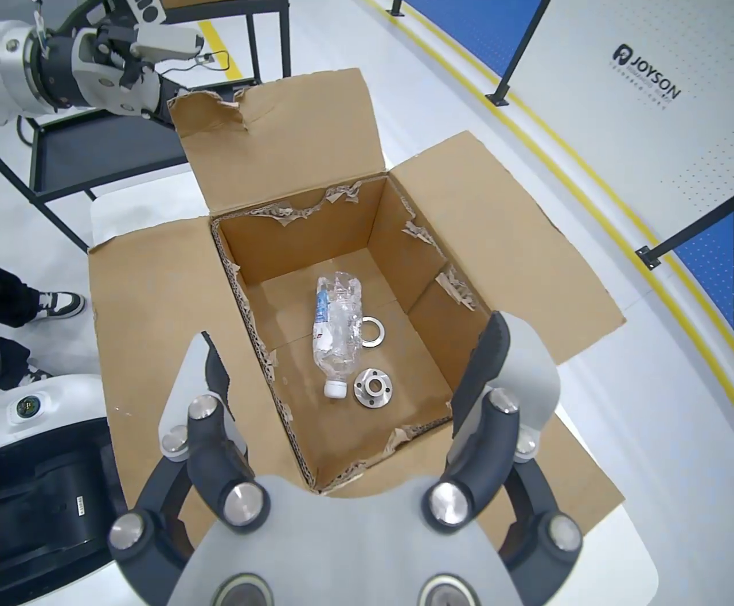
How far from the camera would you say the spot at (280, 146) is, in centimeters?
Approx. 31 centimeters.
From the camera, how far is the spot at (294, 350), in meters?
Approx. 0.41 meters.
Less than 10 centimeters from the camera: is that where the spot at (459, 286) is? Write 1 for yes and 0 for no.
0
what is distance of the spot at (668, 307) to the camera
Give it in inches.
Approx. 56 inches.
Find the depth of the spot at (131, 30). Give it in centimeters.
Approx. 18 centimeters.
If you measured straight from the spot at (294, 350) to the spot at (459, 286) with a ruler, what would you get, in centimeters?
Approx. 25 centimeters.
